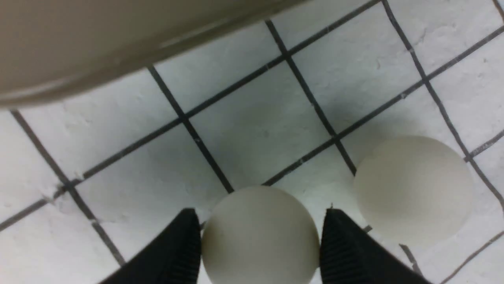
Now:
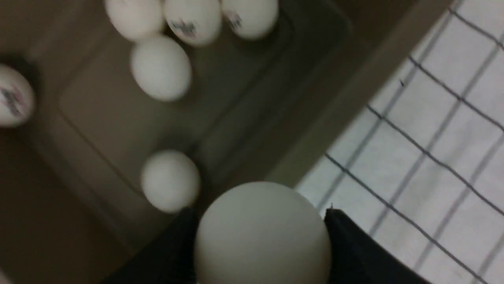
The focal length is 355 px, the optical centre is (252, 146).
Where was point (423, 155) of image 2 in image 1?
out of view
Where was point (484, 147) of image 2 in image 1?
out of view
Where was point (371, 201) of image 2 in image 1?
out of view
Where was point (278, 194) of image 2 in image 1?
moved
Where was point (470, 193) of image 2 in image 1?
out of view
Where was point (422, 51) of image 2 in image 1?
out of view
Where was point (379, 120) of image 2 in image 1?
out of view
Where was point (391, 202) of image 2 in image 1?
out of view
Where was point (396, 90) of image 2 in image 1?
out of view
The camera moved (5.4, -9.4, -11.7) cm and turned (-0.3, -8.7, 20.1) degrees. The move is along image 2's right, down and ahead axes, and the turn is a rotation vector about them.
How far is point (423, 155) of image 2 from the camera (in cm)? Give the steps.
Same point in image 1: out of view, so can't triangulate
Depth by eye ≈ 26.1 cm
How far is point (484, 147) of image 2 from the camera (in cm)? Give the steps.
Same point in image 1: out of view, so can't triangulate
Depth by eye ≈ 26.5 cm
